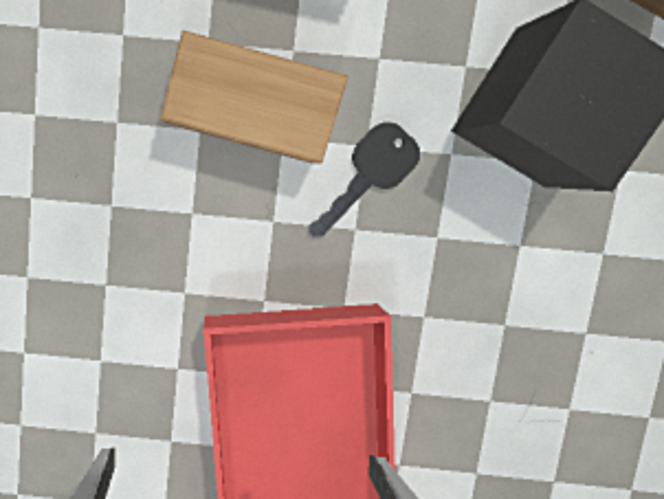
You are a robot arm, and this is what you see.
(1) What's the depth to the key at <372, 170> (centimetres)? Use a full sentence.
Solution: From where the picture was taken, the key at <372, 170> is about 27.6 cm away.
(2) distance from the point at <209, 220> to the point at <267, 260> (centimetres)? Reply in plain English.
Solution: Straight-line distance, the point at <209, 220> to the point at <267, 260>: 3.1 cm.
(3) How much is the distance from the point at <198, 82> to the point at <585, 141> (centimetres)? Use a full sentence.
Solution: A straight line from the point at <198, 82> to the point at <585, 141> would be 13.9 cm long.
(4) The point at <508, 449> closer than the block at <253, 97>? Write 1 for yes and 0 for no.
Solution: 0
